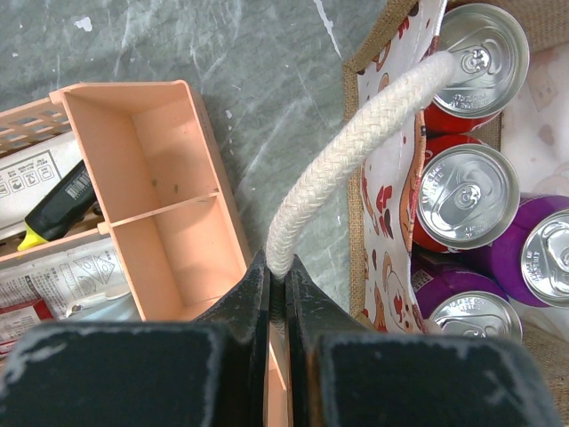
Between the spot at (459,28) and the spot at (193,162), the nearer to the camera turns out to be the spot at (459,28).
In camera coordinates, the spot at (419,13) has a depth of 148 millimetres.
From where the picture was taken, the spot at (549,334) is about 228 millimetres away.
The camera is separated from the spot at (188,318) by 254 millimetres.
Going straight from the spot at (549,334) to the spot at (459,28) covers 201 millimetres.
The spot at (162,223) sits 270 millimetres from the camera.
